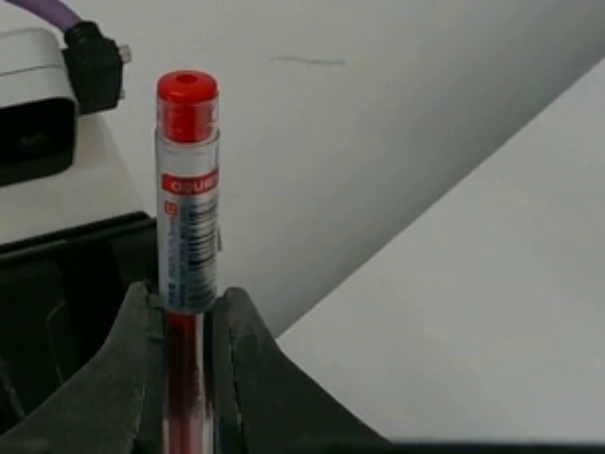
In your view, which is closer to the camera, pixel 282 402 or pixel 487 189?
pixel 282 402

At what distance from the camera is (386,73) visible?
2.655ft

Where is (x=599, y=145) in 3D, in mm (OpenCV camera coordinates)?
(252, -71, 706)

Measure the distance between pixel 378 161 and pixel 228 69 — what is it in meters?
0.202

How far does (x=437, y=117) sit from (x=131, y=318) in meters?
0.763

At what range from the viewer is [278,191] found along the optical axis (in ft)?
2.747

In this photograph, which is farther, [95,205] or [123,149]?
[123,149]

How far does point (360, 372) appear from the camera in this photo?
716 mm

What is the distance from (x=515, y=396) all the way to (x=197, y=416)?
51.8 cm

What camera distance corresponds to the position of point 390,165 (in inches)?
34.09

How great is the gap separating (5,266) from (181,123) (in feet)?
0.369

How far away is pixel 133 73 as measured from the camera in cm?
72.2

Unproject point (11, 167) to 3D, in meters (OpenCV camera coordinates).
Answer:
(-0.078, -0.016, 0.205)

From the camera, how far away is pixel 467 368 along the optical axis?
2.136 feet

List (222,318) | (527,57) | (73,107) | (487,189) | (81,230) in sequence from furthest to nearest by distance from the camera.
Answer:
(527,57) → (487,189) → (81,230) → (73,107) → (222,318)

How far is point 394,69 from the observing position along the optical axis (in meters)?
0.809

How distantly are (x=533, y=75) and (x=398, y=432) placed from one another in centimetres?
42.4

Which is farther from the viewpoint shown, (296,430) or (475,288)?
(475,288)

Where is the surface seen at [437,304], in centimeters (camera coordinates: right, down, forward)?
(11.5, 6.6, 71.1)

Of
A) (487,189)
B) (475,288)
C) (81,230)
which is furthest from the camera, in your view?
(487,189)

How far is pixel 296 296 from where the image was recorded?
912 millimetres

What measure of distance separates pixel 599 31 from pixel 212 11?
42.2 centimetres

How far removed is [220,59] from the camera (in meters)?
0.744
